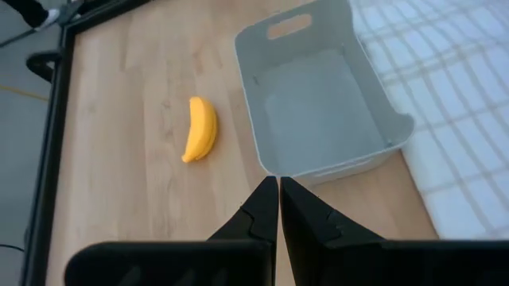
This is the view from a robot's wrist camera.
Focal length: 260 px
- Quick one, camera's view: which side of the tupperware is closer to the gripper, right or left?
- Left.
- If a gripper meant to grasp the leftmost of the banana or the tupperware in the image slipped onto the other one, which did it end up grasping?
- The tupperware.
